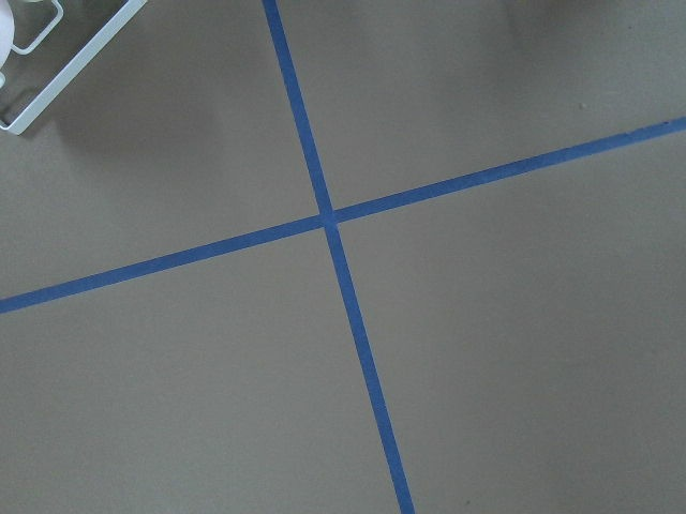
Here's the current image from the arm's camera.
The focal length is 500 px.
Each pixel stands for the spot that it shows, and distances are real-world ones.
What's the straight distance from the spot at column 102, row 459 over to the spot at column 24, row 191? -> 0.206 metres or so.
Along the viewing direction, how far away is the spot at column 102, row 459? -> It's about 0.365 metres away.
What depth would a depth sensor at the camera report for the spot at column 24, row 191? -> 0.366 metres or so.
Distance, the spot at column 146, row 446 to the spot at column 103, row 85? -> Approximately 0.268 metres.
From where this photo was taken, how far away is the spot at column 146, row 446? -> About 0.366 metres.
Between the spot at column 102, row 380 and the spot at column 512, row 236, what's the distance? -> I'd say 0.321 metres.
